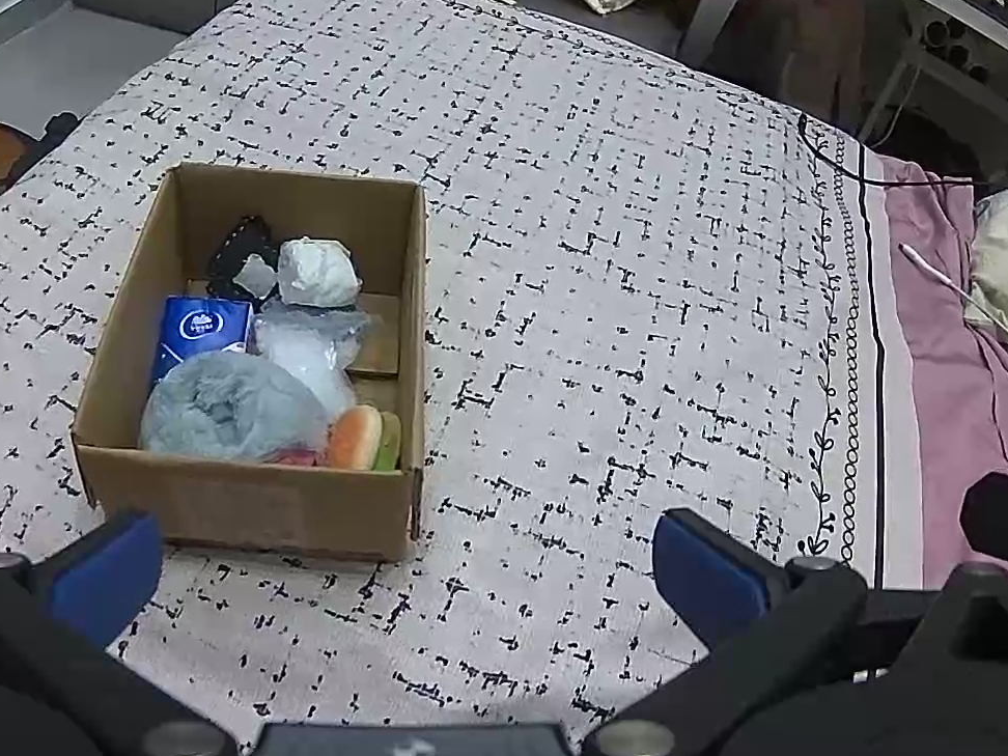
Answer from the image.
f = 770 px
For my depth test, please say which of the patterned bedspread located at column 626, row 284 and the orange-green sponge located at column 364, row 440 is the farther object.
Answer: The patterned bedspread.
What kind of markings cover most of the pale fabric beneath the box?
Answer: It is covered in scattered short black dashes and broken crossing lines.
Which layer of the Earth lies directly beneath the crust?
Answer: The mantle lies directly beneath the Earth's crust.
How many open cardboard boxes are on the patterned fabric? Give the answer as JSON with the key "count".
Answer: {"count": 1}
Check whether the white wad located at column 317, row 272 measures more than 2.8 cm from side to side. (yes/no)
Answer: Yes.
Quick one: depth of the white wad located at column 317, row 272? No need to be exact.
Answer: 44 cm.
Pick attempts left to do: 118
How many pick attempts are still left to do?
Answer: 118 pick attempts
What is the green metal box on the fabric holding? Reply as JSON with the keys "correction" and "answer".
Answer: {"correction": "The box is brown cardboard, not green metal.", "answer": "It holds a mix of items, including a blue pack, a crumpled white wad and a greyish plastic bundle."}
Which of the blue tissue pack located at column 201, row 331 or the cardboard box located at column 253, row 507 is the shorter distance from the camera?
Answer: The cardboard box.
